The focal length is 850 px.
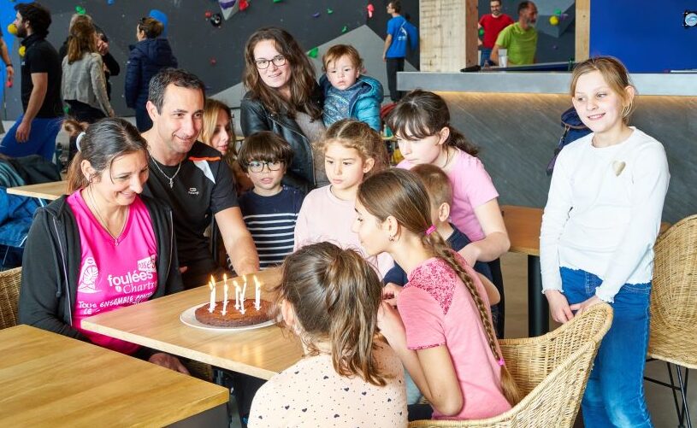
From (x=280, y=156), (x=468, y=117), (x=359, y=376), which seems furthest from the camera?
(x=468, y=117)

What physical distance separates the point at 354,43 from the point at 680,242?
1114 cm

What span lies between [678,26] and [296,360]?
22.3 feet

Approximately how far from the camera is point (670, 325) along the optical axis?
3090 mm

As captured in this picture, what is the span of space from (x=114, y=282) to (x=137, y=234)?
7.0 inches

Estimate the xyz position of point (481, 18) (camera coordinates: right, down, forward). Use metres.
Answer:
(2.08, -3.07, 13.38)

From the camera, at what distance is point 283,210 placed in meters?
3.59

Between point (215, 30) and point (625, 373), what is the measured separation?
445 inches

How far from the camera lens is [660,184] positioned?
8.55 ft

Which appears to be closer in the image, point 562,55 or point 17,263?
point 17,263

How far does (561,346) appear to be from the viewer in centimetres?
223

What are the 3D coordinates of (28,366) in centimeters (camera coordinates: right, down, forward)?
(-77, 37, 206)

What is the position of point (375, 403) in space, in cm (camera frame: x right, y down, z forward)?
(5, 38, 170)

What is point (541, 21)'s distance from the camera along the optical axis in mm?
13891

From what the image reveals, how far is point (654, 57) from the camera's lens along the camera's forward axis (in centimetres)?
788

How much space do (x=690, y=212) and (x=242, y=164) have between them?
11.3ft

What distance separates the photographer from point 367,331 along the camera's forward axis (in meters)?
1.73

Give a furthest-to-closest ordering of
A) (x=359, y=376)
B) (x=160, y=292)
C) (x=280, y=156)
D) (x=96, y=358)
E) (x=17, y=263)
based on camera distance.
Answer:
(x=17, y=263) > (x=280, y=156) > (x=160, y=292) > (x=96, y=358) > (x=359, y=376)

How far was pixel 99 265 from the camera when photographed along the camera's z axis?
2635mm

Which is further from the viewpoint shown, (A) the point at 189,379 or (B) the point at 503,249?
(B) the point at 503,249

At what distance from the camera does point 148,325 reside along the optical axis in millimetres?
2389

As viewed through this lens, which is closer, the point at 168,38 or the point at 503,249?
the point at 503,249

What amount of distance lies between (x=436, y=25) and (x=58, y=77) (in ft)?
9.69
